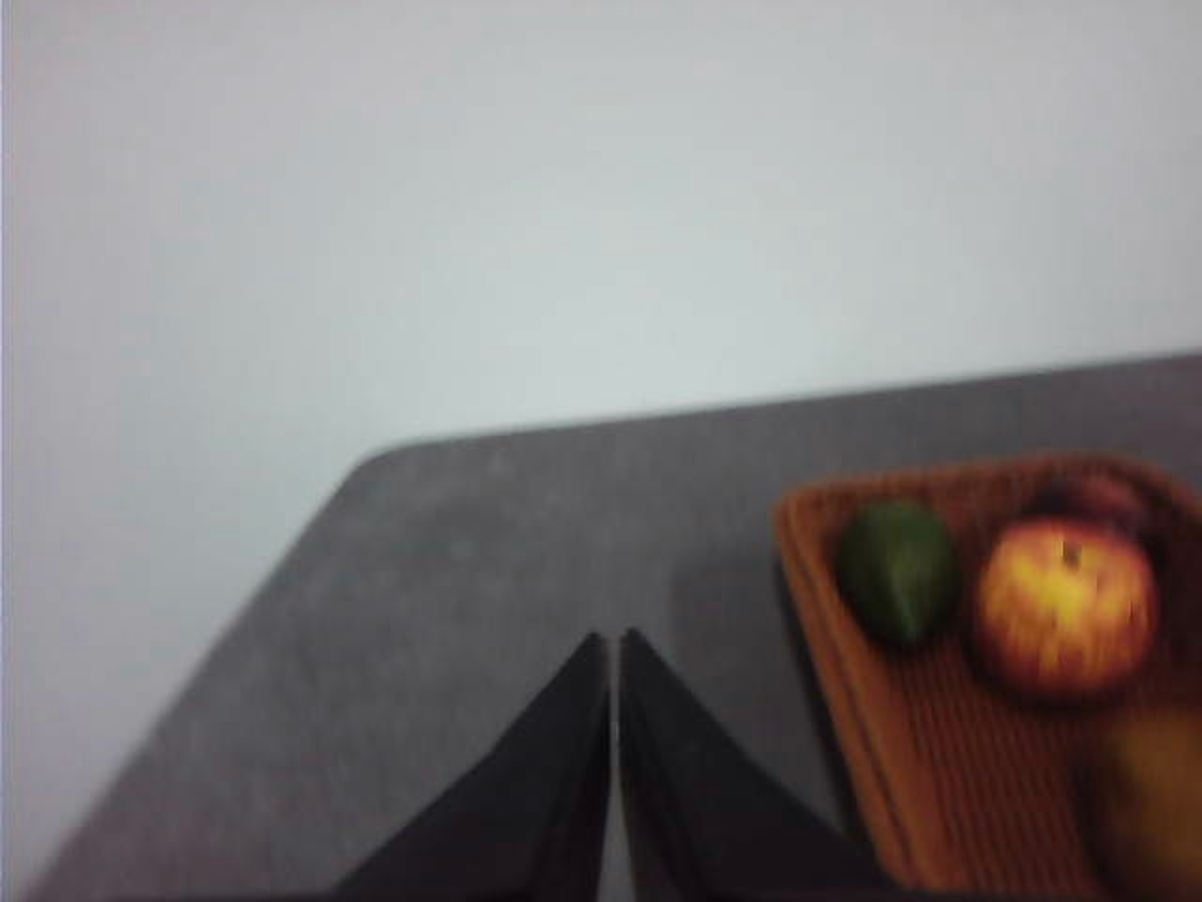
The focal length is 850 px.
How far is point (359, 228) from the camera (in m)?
0.68
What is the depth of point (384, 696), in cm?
44.2
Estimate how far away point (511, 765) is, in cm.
8.5
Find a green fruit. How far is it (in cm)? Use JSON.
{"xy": [898, 570], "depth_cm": 38.7}
